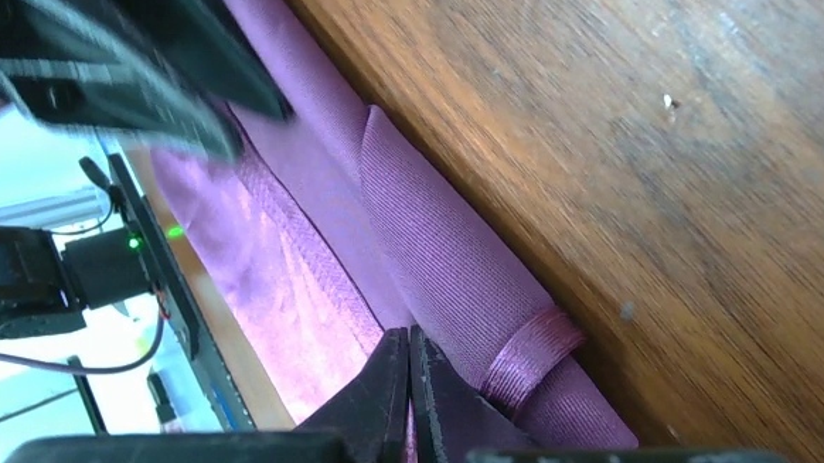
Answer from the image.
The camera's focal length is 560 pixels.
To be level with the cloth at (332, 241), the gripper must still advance 3 cm.
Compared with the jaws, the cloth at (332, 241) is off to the left.
